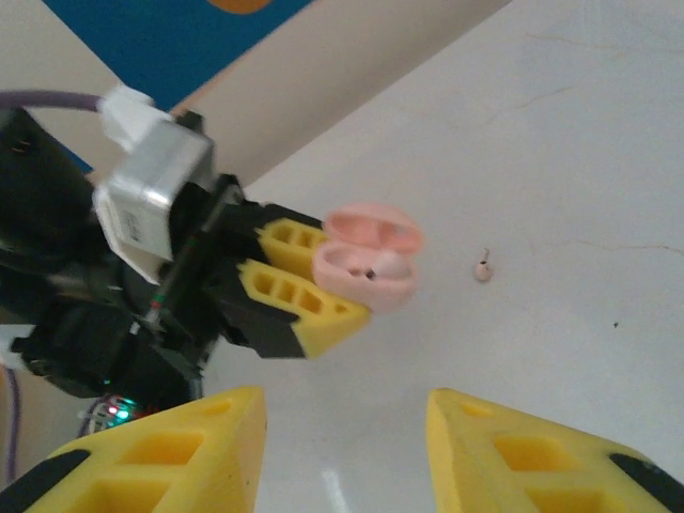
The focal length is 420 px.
Q1. how far the surface at (341, 269) from the table seen at (556, 140)
A) 71.2 in
B) 39.7 in
C) 12.4 in
D) 22.2 in
A1. C

Q2. Checking: how far is the pale earbud seen at (483, 268) from my camera right now?
A) 13.5 in
B) 9.3 in
A2. A

Q3. Who is nearer to the camera, the table seen at (556, 140) or the surface at (208, 420)?
A) the table seen at (556, 140)
B) the surface at (208, 420)
A3. B

Q4. Depth reading at the surface at (517, 25)?
A) 38.3 in
B) 20.6 in
A4. B

